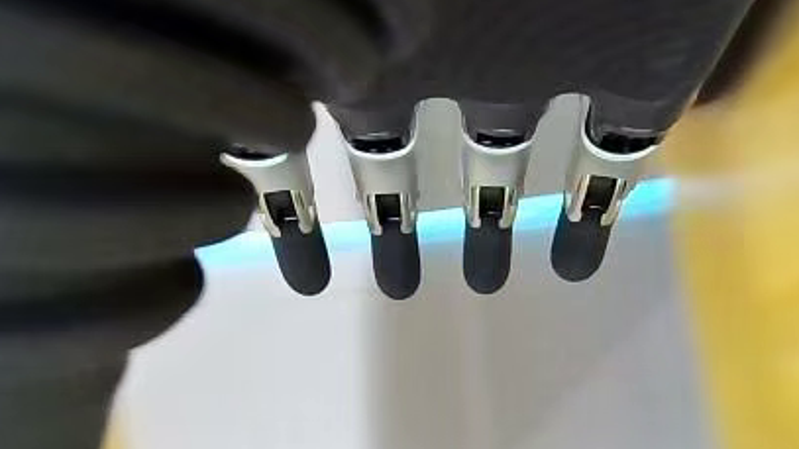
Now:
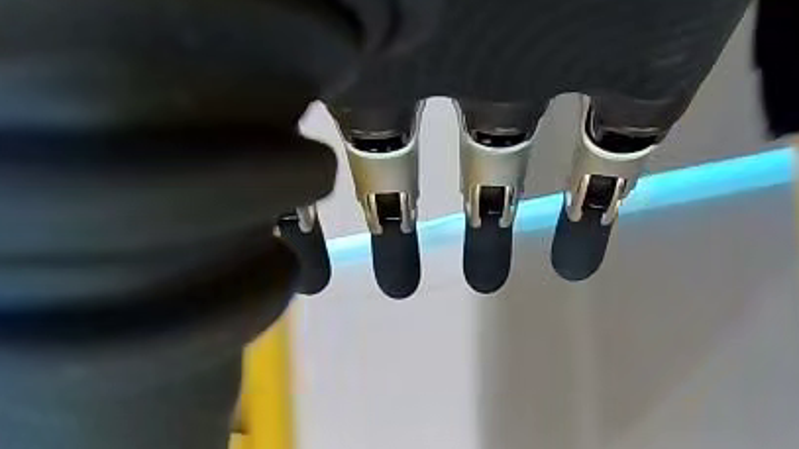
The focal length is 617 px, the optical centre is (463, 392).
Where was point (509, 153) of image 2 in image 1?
on the gripper
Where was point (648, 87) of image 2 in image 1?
on the gripper
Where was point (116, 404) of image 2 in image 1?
on the gripper
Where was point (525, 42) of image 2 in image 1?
on the gripper
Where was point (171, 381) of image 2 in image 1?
on the gripper
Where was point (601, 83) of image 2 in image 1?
on the gripper
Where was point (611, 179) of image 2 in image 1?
on the gripper
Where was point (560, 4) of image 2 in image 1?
on the gripper
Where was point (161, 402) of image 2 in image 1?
on the gripper
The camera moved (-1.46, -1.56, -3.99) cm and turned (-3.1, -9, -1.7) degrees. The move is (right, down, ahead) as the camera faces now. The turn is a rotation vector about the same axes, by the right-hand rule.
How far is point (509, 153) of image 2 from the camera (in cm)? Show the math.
Same point in image 1: it moves with the camera, so can't triangulate
Depth ≈ 14.5 cm
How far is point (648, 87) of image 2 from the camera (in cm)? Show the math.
Same point in image 1: it moves with the camera, so can't triangulate
Depth ≈ 9.0 cm
